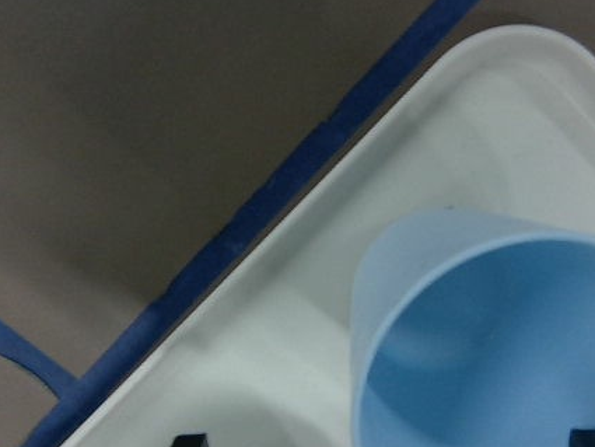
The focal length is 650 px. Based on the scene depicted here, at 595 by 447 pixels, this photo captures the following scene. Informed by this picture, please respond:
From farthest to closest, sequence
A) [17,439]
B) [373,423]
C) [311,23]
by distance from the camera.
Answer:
[17,439], [311,23], [373,423]

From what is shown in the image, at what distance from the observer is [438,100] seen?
0.659 feet

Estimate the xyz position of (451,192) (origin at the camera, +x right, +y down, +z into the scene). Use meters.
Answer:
(0.050, -0.010, 0.207)

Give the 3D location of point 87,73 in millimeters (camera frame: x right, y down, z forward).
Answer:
(-62, -45, 197)

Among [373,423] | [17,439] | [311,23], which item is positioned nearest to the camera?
[373,423]

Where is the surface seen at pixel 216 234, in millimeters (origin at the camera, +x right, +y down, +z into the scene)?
(-26, 4, 208)

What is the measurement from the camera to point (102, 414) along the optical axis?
21.3 centimetres

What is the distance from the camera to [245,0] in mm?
195

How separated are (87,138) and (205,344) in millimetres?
74

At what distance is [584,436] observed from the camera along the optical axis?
140 mm

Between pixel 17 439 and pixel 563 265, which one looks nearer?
pixel 563 265

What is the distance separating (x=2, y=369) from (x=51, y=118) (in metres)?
0.082

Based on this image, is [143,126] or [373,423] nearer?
[373,423]

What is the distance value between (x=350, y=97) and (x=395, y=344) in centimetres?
8.1

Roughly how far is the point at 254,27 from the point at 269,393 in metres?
0.118

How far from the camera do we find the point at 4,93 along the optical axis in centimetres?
19.7

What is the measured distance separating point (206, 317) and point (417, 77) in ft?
0.333

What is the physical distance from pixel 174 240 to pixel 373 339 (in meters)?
0.098

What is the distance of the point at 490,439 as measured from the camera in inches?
7.06

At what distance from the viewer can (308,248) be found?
20.8cm

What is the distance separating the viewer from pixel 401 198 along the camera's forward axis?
8.13 inches

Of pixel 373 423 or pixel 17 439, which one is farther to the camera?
pixel 17 439

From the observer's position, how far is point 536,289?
195 mm
